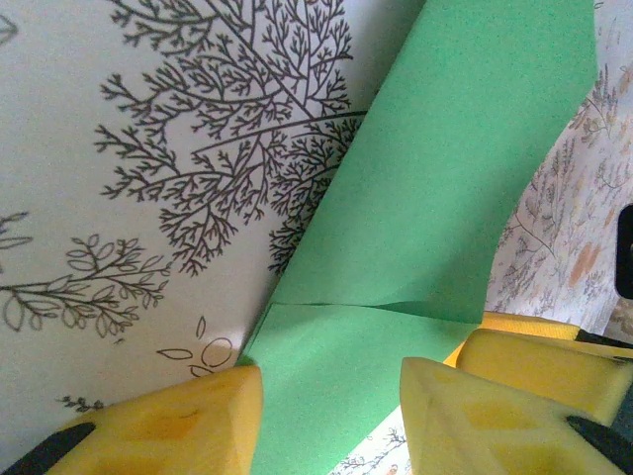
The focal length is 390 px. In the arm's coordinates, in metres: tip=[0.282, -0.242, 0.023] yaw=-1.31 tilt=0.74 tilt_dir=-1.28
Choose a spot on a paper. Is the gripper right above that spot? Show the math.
Paper: at (435, 188)
Where the gripper would land: (305, 361)
Offset right in the picture ≈ 0.044 m
Offset up in the picture ≈ 0.038 m
Picture right, in the arm's axes = (cos(yaw), sin(yaw)) = (cos(-1.31), sin(-1.31)) = (0.258, -0.966)
Picture up, in the arm's axes = (-sin(yaw), cos(yaw)) = (0.966, 0.258)
Move = offset right × picture right + offset up × picture up = 0.044 × (0.258, -0.966) + 0.038 × (0.966, 0.258) = (0.048, -0.033) m
New position = tip + move = (0.282, -0.242) + (0.048, -0.033) = (0.330, -0.275) m
Length of the move = √(0.048² + (-0.033)²) = 0.058 m
Lined up (within 0.02 m)? 0.058 ≥ 0.02, so no
